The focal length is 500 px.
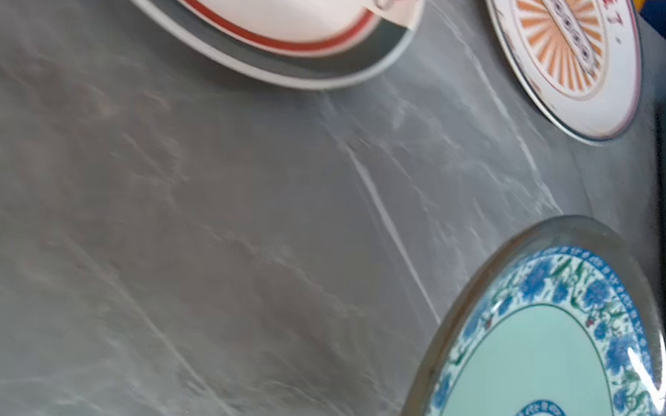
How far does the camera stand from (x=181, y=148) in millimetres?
213

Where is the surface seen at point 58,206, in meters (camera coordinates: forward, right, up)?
(0.185, -0.095, -0.001)

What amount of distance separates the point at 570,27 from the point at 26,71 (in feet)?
1.13

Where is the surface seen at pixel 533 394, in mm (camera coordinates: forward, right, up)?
(132, 57, -50)

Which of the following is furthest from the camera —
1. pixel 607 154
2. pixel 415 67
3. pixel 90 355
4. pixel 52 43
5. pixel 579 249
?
pixel 607 154

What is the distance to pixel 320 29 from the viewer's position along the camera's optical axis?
256mm

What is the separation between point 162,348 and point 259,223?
0.06m

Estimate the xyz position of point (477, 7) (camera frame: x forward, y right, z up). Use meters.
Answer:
(0.332, 0.094, 0.117)

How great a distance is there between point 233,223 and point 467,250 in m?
0.14

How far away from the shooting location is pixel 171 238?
0.20m

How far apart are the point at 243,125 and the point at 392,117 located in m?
0.09

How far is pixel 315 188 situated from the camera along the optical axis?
0.785 feet

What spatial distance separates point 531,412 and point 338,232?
0.13m

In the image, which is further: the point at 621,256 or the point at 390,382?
the point at 390,382

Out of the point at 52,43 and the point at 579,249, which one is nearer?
the point at 579,249

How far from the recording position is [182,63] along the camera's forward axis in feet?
0.73

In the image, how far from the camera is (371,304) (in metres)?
0.24

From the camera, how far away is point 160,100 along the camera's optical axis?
214 mm

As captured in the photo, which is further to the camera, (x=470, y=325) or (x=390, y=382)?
(x=390, y=382)

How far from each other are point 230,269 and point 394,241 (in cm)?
8.7

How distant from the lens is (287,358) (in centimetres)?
21.1

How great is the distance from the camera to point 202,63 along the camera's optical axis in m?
0.23

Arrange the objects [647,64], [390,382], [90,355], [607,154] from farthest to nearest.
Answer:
[647,64] → [607,154] → [390,382] → [90,355]
